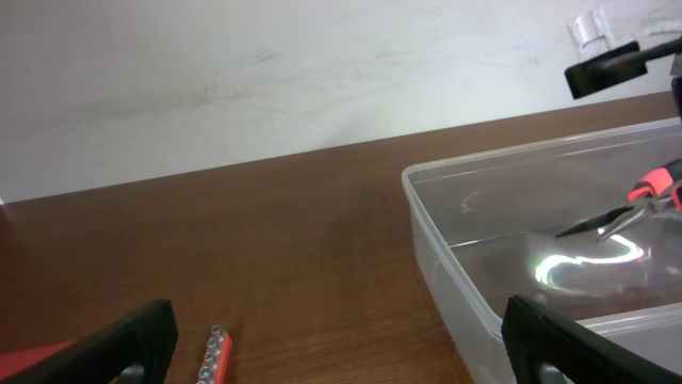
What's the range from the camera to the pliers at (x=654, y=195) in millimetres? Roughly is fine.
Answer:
Approx. 267 mm.
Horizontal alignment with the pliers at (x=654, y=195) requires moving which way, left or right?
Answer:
Right.
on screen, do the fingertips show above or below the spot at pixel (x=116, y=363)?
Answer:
Above.
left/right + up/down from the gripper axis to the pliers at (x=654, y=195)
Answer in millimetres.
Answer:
Right by 244 mm, down by 48 mm.
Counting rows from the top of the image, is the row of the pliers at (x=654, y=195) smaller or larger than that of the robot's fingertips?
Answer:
Smaller.
